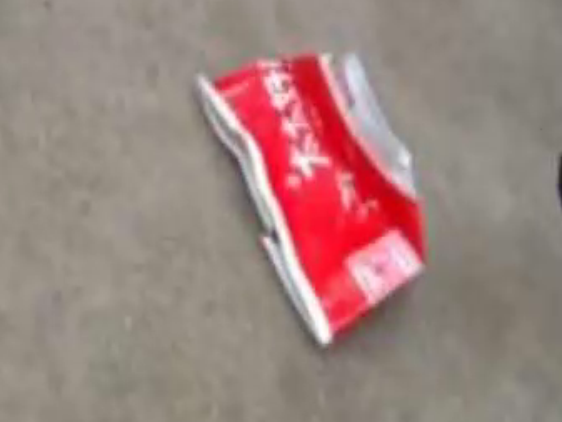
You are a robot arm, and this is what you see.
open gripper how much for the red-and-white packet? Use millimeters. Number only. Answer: 84
